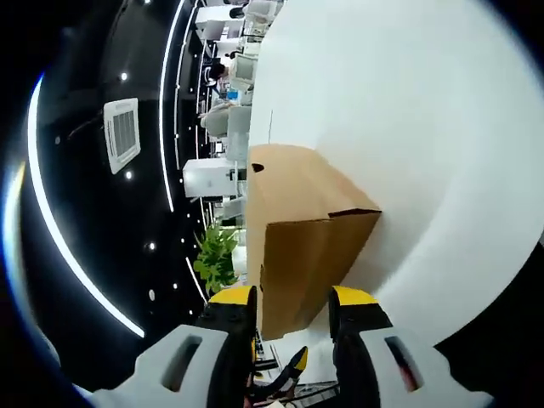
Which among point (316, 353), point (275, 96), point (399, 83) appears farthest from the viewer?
point (275, 96)

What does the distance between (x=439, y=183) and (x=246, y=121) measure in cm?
132.9

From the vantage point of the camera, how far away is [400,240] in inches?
4.66

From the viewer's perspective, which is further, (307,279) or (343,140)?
(343,140)

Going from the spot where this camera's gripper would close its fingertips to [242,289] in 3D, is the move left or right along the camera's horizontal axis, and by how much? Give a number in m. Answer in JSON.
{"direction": "left", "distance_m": 0.038}

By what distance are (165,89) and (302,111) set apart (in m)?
4.80

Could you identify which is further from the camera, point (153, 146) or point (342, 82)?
point (153, 146)

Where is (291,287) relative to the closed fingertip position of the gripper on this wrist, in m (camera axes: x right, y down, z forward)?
(-0.006, 0.020, 0.029)

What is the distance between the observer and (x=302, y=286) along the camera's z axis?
0.16m

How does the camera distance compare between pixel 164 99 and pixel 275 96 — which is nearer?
pixel 275 96

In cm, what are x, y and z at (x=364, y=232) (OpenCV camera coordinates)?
(6.8, 2.2, 14.4)

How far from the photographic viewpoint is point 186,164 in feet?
16.25

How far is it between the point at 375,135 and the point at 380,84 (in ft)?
0.16

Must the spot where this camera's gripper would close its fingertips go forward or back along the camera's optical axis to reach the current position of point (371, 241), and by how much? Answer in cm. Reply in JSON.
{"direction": "forward", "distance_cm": 2.4}

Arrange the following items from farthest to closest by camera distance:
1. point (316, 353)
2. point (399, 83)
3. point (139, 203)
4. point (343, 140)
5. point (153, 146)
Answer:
point (153, 146)
point (139, 203)
point (316, 353)
point (343, 140)
point (399, 83)

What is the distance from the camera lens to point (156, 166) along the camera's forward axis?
3.15 metres

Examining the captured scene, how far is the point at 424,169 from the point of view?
0.09 m

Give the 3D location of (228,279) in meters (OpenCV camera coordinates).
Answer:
(-0.288, 0.361, 0.816)

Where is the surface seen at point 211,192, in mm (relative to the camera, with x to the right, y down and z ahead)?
(-2332, -467, 5265)

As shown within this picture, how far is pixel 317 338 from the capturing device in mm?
255

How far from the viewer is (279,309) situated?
7.19 inches

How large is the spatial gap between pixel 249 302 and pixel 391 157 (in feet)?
0.48

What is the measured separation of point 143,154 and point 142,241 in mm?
1709

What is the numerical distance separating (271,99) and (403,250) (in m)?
0.54

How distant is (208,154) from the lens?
18.739ft

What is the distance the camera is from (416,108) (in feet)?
0.29

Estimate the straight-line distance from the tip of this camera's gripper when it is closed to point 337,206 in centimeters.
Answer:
6.2
